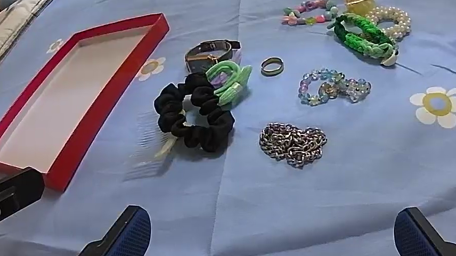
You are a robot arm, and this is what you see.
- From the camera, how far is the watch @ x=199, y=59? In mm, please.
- From where the picture was taken, the watch @ x=199, y=59 is about 324 millimetres away.
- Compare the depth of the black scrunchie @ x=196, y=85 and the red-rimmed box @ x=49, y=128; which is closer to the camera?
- Comparing how far the black scrunchie @ x=196, y=85 and the red-rimmed box @ x=49, y=128 are from the camera, the nearer is the black scrunchie.
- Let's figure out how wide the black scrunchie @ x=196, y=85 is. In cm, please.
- Side to side, the width of the black scrunchie @ x=196, y=85 is about 4.9 centimetres.
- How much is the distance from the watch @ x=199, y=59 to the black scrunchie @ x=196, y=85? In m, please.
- The 3D distance between the watch @ x=199, y=59 and the black scrunchie @ x=196, y=85 comes to 0.057 metres.
